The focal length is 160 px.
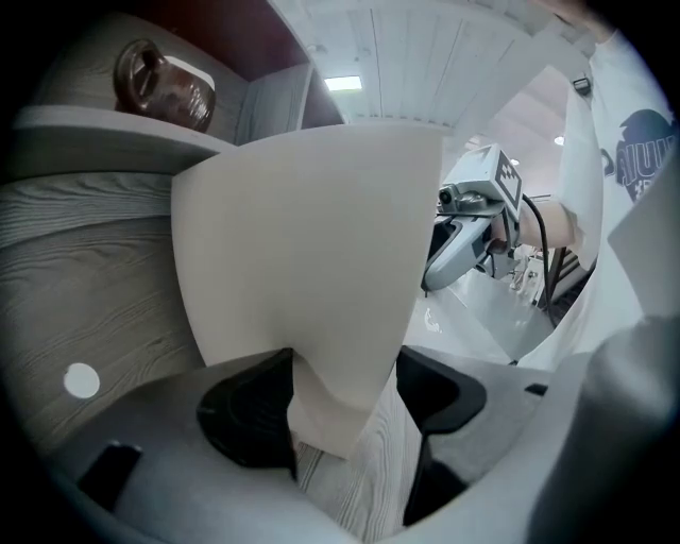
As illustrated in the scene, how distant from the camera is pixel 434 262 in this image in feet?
0.457

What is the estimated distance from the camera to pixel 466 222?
5.62 inches

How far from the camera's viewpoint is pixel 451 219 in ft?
0.569

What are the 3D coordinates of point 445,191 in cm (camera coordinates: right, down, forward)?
(13.1, -9.8, 17.0)

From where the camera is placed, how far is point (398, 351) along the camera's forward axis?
0.077 m

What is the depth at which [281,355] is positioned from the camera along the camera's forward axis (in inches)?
3.00

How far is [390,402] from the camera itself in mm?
231

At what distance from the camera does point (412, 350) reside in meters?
0.076

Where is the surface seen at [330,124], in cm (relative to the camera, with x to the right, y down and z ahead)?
(-3.0, -39.3, 34.7)

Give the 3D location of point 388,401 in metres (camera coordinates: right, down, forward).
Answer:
(0.082, 0.234, 0.233)

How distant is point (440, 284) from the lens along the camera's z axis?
0.137 meters

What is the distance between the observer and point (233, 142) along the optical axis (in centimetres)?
20.1
